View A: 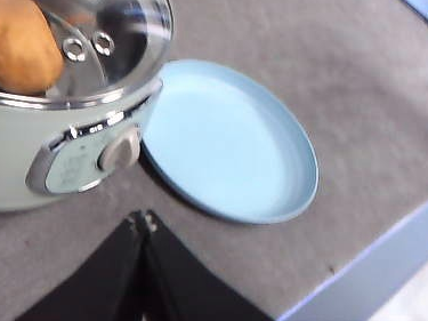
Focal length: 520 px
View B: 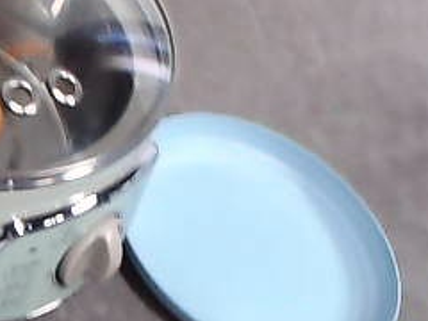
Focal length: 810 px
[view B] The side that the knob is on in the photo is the left.
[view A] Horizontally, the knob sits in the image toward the left.
